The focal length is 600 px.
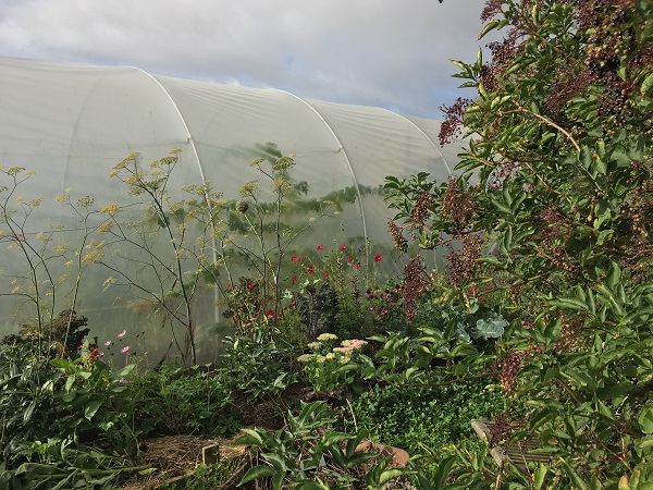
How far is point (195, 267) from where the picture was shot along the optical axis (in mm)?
5379

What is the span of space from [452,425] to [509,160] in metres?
2.71

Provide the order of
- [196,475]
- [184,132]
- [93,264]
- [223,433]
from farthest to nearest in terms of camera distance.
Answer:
[184,132] → [93,264] → [223,433] → [196,475]

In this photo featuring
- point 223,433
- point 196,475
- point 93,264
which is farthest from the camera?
point 93,264

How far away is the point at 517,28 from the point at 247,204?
3.97 meters

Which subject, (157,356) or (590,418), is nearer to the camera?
(590,418)

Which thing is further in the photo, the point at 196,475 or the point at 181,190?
the point at 181,190

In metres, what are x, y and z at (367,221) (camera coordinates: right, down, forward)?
(0.47, -0.27, 6.89)

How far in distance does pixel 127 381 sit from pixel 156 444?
732mm

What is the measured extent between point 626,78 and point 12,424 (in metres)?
3.31

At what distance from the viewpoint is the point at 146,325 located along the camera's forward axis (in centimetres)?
514

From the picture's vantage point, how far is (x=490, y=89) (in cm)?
236

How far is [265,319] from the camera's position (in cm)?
458

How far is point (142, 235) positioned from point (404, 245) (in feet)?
11.1

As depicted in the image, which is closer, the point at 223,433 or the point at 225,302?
the point at 223,433

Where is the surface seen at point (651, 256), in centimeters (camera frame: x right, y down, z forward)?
(91, 3, 167)

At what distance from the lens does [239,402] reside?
4.30 m

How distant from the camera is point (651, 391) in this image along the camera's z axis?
152cm

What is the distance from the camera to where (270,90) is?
812 centimetres

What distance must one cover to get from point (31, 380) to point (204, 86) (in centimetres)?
478

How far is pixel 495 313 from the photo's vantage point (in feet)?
18.7

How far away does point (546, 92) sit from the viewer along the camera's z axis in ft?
7.23

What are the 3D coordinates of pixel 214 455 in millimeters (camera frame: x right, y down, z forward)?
(-617, 1165, 3301)
